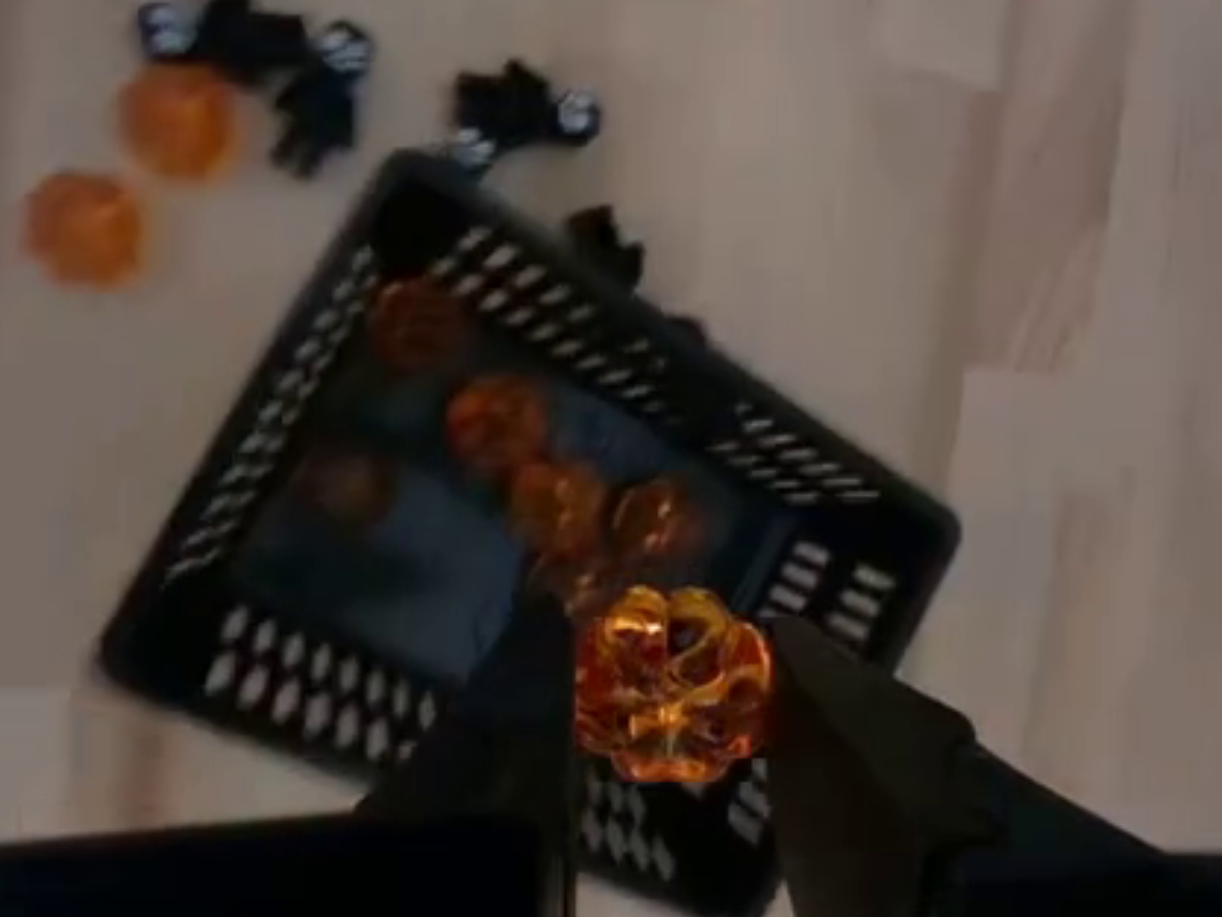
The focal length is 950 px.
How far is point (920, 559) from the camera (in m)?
0.23
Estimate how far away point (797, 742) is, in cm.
8.4
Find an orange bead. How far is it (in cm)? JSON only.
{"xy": [83, 236], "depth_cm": 19.8}
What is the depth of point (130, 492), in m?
0.21
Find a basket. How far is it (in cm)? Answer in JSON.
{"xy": [832, 556], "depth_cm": 25.0}
